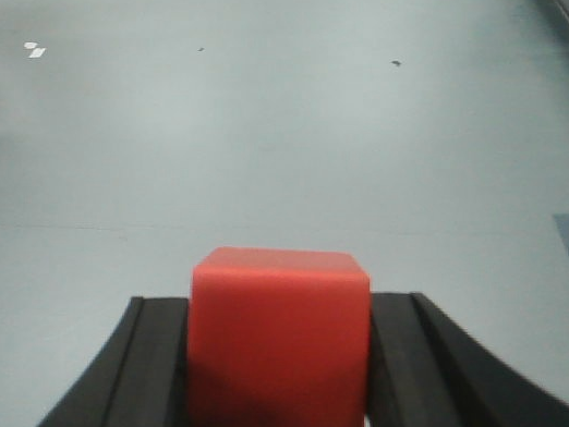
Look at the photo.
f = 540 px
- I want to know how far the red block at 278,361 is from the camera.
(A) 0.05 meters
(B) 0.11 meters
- B
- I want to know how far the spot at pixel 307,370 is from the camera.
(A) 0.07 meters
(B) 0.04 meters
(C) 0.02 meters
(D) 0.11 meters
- D
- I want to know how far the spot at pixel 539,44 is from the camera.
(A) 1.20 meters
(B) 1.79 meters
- B
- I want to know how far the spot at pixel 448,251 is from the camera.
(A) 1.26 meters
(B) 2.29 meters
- A
